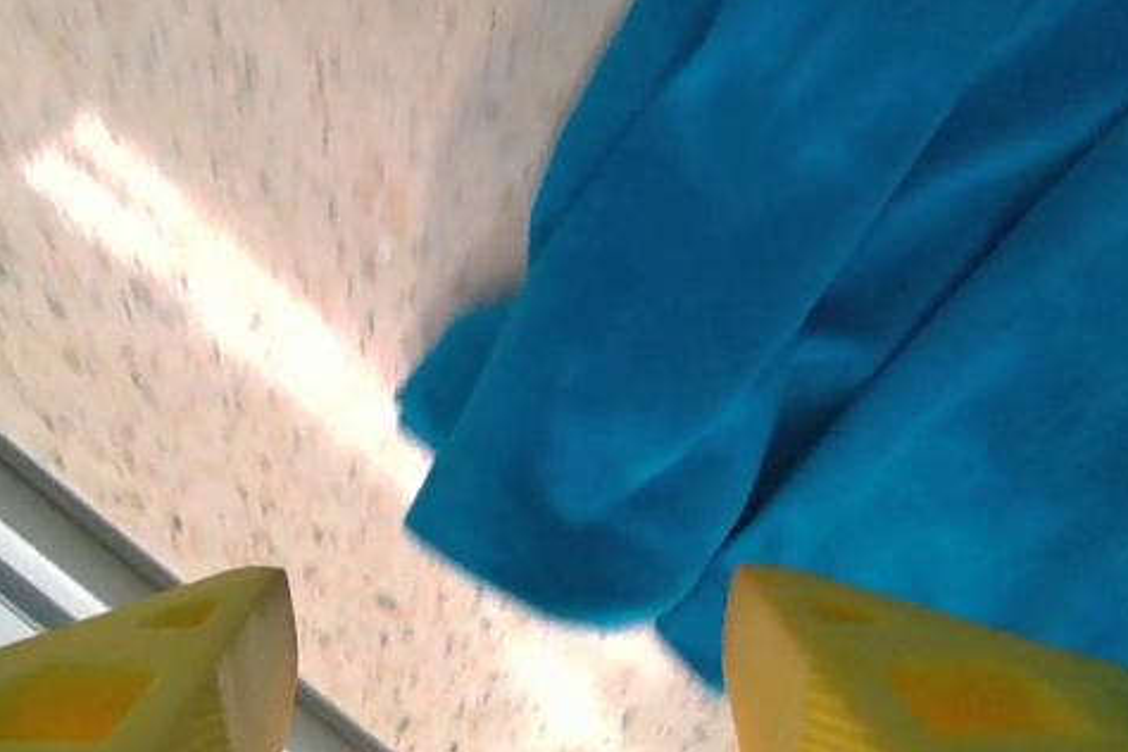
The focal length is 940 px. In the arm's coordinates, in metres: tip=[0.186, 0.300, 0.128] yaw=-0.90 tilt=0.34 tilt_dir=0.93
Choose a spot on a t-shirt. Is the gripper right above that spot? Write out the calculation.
T-shirt: pixel (565, 498)
Spot straight below the gripper: (550, 375)
Error right in the picture ≈ 0.003 m
Error up in the picture ≈ -0.025 m
Picture right, in the arm's axes = (cos(yaw), sin(yaw)) = (cos(-0.90), sin(-0.90)) = (0.622, -0.783)
Picture up, in the arm's axes = (-sin(yaw), cos(yaw)) = (0.783, 0.622)
Move = error right · picture right + error up · picture up = 0.003 · (0.622, -0.783) + (-0.025) · (0.783, 0.622) = (-0.018, -0.018) m
New position = tip + move = (0.186, 0.300) + (-0.018, -0.018) = (0.168, 0.282) m
Distance to move = √((-0.018)² + (-0.018)²) = 0.025 m
Lined up (within 0.02 m)? 0.025 ≥ 0.02, so no
